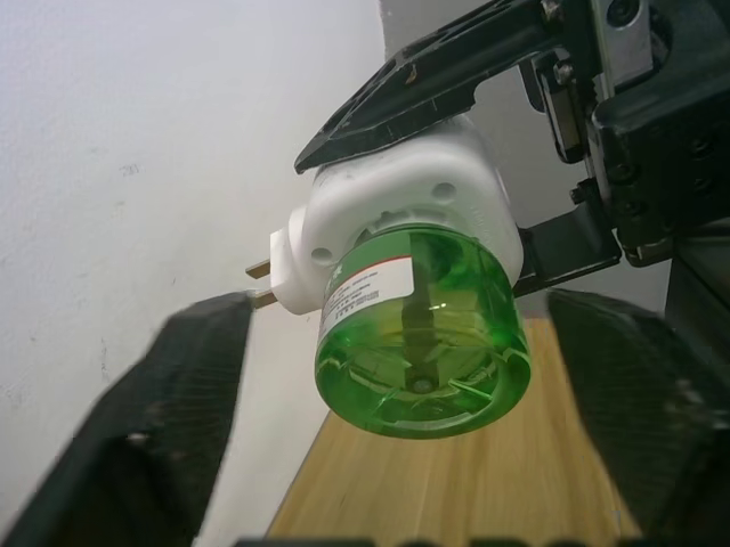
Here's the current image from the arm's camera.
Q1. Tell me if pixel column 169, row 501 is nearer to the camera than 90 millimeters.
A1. yes

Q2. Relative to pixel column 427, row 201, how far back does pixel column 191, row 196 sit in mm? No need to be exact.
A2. 154 millimeters

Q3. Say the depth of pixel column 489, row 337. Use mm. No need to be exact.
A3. 82 millimeters

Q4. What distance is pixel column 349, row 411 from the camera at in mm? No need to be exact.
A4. 99 millimeters

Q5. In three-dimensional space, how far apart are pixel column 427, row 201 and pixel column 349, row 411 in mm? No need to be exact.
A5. 50 millimeters

